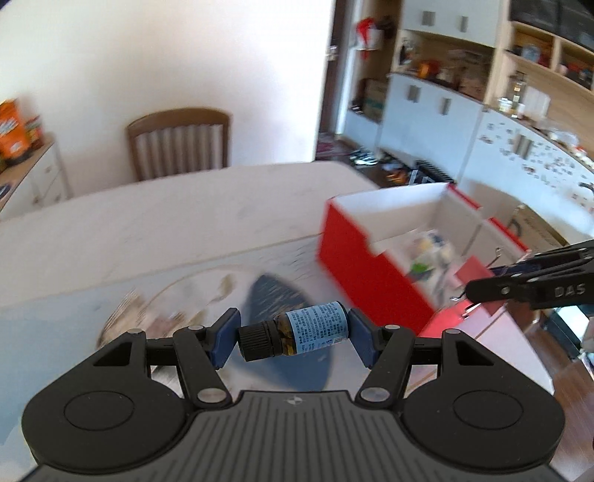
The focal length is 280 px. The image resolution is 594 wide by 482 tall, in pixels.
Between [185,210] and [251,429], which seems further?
[185,210]

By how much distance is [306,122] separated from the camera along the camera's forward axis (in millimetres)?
1277

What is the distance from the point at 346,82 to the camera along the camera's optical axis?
258.5cm

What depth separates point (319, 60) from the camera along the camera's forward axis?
1.071 meters

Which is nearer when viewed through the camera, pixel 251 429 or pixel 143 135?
pixel 251 429

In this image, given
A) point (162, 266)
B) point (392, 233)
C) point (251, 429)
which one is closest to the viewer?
point (251, 429)

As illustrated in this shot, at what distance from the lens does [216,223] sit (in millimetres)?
461

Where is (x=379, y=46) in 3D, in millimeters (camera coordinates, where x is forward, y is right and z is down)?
(2247, 893, -2083)

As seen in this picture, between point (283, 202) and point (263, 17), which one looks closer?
point (283, 202)

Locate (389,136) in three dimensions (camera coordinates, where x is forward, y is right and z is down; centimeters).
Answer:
(234.7, 89.8, -102.7)

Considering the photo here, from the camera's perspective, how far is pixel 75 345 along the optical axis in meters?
0.248

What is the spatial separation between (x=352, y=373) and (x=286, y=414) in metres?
0.257

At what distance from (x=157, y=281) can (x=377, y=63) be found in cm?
294.2

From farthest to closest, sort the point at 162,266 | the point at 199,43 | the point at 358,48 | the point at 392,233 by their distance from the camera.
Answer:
the point at 358,48, the point at 199,43, the point at 392,233, the point at 162,266

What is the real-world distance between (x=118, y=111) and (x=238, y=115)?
0.533 meters

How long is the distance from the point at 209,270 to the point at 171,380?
174 millimetres

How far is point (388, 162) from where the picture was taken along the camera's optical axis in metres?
2.501

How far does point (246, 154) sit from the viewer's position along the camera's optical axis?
49.45 inches

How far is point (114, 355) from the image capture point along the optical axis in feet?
0.240

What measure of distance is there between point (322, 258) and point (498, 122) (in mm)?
1817

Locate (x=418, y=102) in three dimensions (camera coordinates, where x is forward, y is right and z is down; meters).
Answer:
(1.907, 1.039, -1.193)

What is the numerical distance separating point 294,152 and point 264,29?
65.2 cm

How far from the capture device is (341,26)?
2.228 metres
